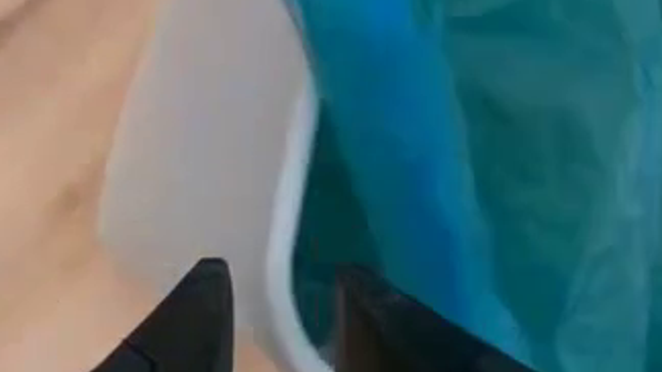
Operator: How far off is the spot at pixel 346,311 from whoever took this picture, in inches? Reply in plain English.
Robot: Along the camera's viewing axis, the spot at pixel 346,311 is 3.7 inches out.
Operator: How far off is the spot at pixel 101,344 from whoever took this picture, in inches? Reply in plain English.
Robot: Along the camera's viewing axis, the spot at pixel 101,344 is 14.9 inches out.
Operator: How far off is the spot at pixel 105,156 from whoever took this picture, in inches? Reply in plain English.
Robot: Along the camera's viewing axis, the spot at pixel 105,156 is 15.1 inches out.
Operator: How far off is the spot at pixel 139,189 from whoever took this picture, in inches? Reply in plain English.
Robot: Along the camera's viewing axis, the spot at pixel 139,189 is 15.1 inches out.
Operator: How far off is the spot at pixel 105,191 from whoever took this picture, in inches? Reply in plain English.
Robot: Along the camera's viewing axis, the spot at pixel 105,191 is 15.1 inches out.
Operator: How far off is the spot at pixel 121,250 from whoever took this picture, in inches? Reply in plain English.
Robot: Along the camera's viewing axis, the spot at pixel 121,250 is 15.2 inches out.
